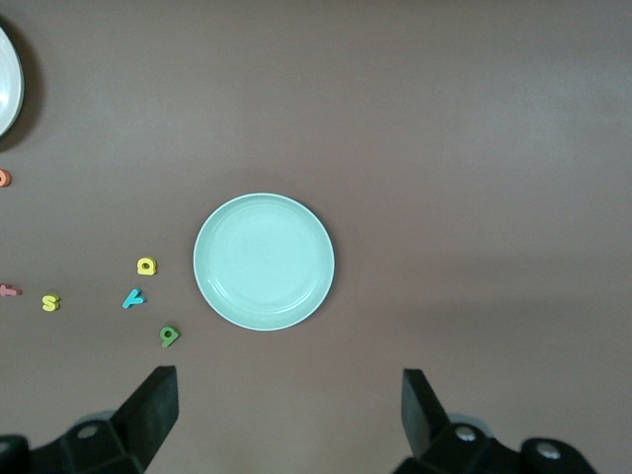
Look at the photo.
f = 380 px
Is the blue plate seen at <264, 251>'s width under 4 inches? No
